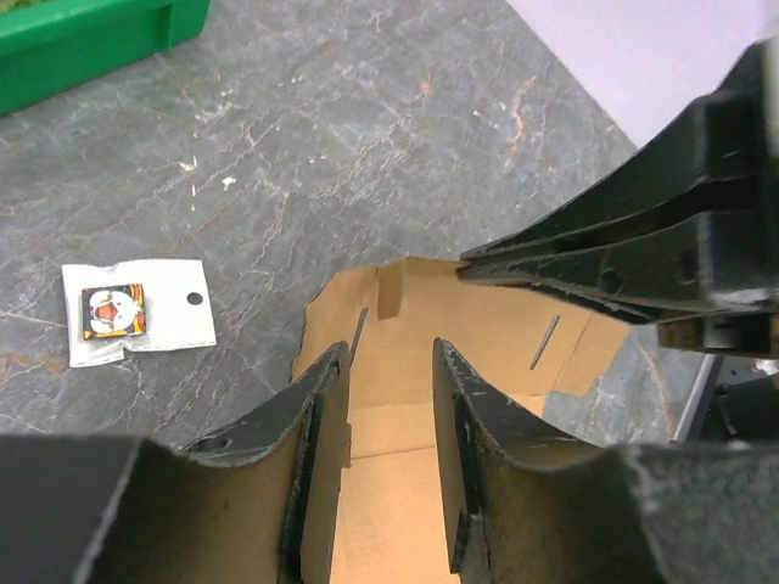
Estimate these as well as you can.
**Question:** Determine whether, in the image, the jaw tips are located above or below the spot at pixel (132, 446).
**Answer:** above

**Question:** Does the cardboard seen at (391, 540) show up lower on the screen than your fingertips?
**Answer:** yes

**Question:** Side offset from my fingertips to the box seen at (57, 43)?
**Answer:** 16.7 cm left

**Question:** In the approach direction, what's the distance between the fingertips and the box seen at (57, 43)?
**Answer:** 16.8 cm

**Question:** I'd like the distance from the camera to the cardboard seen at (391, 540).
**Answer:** 24.6 cm

